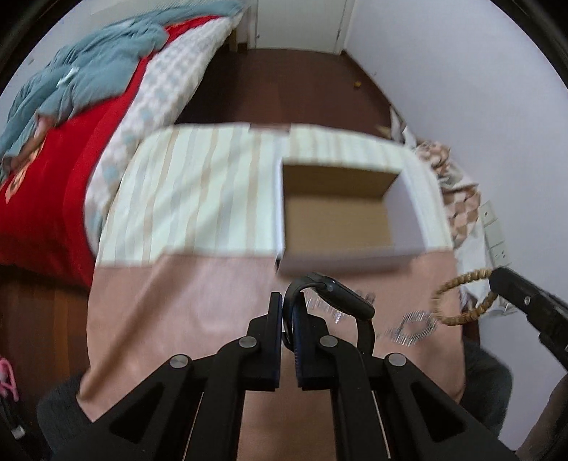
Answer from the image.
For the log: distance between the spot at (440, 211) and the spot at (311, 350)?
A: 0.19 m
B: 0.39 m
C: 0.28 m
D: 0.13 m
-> B
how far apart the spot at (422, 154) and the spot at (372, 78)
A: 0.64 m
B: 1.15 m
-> B
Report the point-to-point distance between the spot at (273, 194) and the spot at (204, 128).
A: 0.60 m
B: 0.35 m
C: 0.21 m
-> C
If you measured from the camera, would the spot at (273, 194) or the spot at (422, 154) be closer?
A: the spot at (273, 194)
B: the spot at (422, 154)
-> A
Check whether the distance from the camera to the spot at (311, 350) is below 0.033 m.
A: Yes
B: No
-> B
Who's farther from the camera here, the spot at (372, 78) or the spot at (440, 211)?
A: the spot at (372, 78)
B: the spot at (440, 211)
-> A
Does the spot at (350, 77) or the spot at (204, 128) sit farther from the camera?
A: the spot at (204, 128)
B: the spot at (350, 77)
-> B
